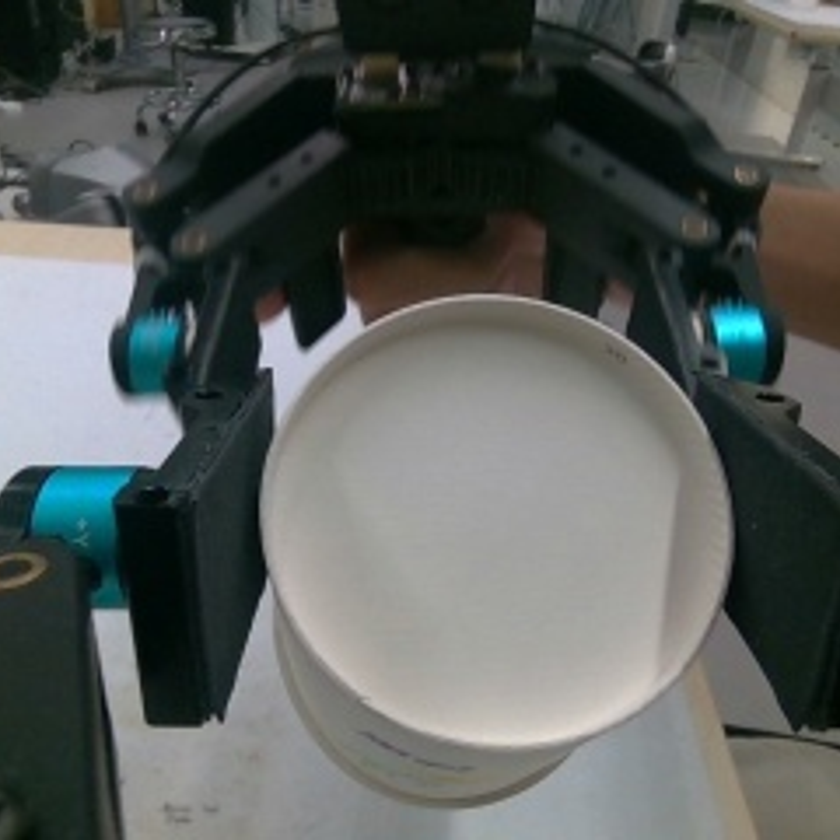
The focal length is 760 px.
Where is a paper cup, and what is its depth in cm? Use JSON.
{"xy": [498, 516], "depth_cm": 7.6}
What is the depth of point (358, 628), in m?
0.07
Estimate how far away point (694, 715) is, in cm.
26.2
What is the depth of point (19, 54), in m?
3.32
